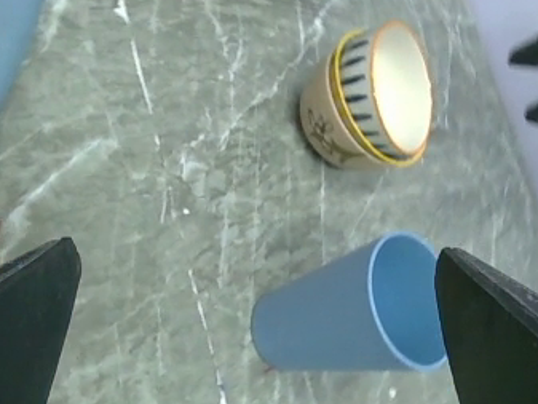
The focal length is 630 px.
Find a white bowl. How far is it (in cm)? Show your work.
Location: (385, 88)
Endpoints: (375, 31), (398, 156)
Size in pixels = sqrt((398 - 375)^2 + (156 - 31)^2) = 127 px
True size ≈ 10.2 cm
Depth = focal length * true size / size in pixels = 630 * 10.2 / 127 = 50.6 cm
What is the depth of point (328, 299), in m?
0.394
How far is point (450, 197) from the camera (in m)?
0.706
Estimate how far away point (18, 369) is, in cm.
11.8
